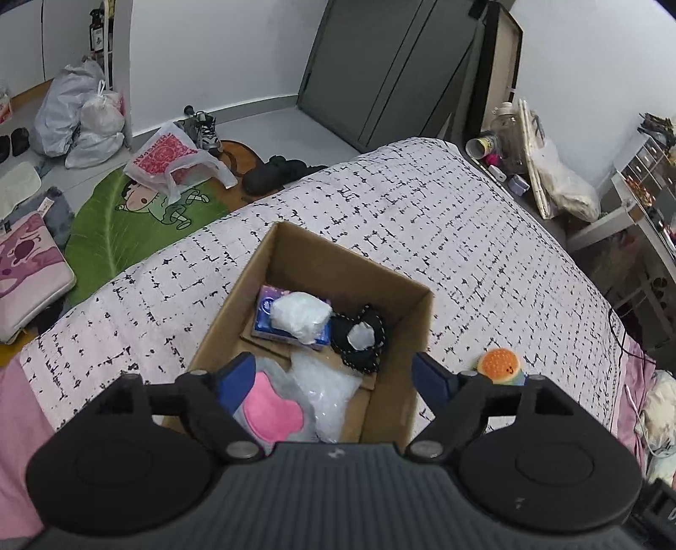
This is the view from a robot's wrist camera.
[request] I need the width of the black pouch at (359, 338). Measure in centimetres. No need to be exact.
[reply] About 5 centimetres across.
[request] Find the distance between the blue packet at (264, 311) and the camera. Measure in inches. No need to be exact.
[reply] I'd estimate 11 inches.
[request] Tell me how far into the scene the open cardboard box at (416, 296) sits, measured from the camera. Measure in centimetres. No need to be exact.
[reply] 28 centimetres from the camera.
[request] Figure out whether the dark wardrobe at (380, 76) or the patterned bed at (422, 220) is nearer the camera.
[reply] I'd say the patterned bed.
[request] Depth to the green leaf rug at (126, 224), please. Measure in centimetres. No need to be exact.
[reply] 82 centimetres or so.
